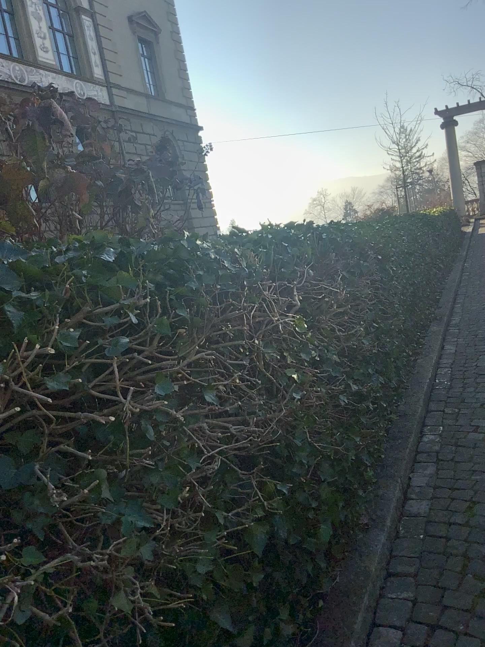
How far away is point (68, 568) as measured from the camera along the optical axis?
3.40 ft

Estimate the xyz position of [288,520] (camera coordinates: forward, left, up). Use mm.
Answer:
(1731, -151, -659)

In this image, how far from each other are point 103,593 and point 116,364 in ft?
1.75

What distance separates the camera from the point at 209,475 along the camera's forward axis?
5.05 ft

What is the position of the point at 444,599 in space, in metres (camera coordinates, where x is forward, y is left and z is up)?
(2.08, -0.79, -1.09)

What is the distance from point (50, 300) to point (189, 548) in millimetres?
677

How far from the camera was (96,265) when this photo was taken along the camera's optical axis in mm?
1442

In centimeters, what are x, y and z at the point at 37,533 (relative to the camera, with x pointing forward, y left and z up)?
(100, 38, -41)

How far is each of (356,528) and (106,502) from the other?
5.11 feet

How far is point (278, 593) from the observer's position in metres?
1.67

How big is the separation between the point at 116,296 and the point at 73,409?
32 centimetres

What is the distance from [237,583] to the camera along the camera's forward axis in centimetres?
145

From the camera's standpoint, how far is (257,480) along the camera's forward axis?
1.70m

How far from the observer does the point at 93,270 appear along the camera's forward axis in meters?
1.42

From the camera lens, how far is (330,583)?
6.90ft

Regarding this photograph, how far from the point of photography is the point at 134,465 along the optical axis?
126cm
